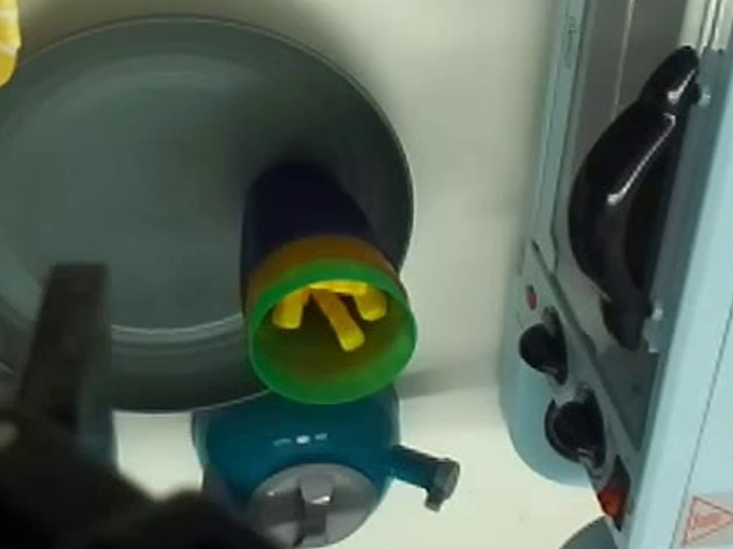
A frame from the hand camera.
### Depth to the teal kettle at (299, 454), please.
27.5 inches

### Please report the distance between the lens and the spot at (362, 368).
23.7 inches

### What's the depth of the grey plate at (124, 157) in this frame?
25.3 inches

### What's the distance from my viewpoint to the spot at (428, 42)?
25.3 inches

